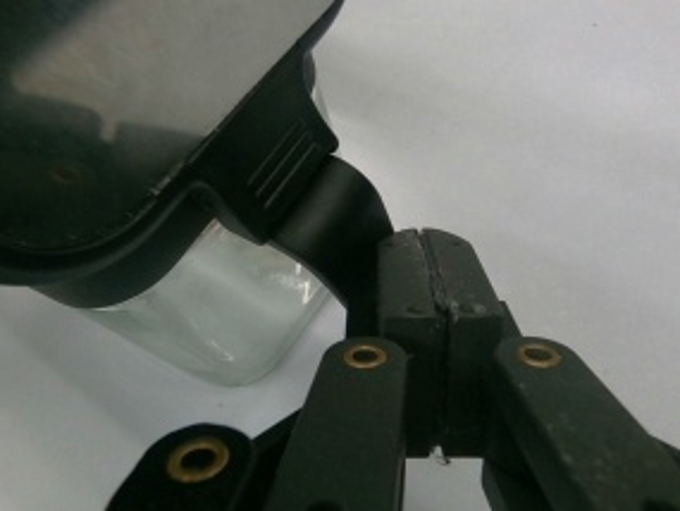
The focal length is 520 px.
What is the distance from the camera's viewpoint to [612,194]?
15.3 centimetres

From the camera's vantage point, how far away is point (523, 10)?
0.20 metres

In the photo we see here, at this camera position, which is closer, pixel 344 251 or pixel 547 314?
pixel 344 251

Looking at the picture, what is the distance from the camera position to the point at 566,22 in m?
0.19

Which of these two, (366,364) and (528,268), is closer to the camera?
(366,364)

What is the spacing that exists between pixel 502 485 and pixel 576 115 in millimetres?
141

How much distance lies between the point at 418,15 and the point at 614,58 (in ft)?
0.26

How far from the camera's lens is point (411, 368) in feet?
0.25

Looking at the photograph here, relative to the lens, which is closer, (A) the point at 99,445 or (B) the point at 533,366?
(B) the point at 533,366

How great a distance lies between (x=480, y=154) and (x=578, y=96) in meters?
0.04

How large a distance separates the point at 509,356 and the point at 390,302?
20mm

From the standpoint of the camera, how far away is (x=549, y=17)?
194 millimetres

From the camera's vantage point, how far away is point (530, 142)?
0.17 metres

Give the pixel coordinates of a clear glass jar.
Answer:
(220, 309)

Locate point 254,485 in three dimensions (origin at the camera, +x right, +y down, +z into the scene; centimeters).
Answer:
(-0.9, 2.4, 5.5)

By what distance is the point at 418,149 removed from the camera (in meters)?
0.18

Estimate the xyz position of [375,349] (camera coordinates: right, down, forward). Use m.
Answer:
(0.005, 0.013, 0.070)

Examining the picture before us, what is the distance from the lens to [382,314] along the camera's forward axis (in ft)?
0.25
